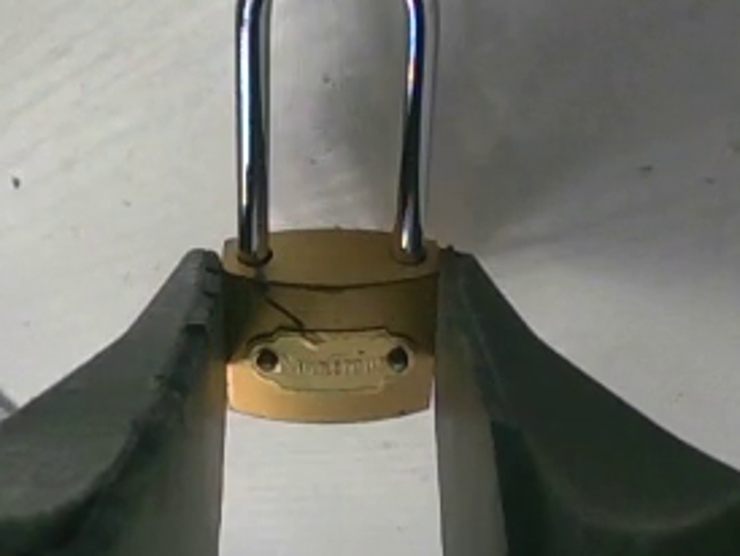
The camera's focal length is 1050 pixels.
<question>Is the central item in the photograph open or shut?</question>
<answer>It is shut, as both ends of its shackle are seated in the body.</answer>
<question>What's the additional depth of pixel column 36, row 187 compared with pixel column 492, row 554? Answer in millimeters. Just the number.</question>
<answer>112</answer>
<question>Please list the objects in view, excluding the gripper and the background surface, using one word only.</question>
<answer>Padlock</answer>
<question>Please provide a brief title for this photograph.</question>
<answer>Brass padlock between gripper jaws</answer>
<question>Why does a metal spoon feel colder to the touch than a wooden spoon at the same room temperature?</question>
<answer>Metal conducts heat away from the skin more quickly than wood does.</answer>
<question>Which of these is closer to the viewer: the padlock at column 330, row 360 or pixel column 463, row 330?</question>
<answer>pixel column 463, row 330</answer>
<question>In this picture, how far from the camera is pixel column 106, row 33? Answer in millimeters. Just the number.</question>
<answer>154</answer>
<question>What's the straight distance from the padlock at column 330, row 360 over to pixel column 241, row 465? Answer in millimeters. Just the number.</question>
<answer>91</answer>
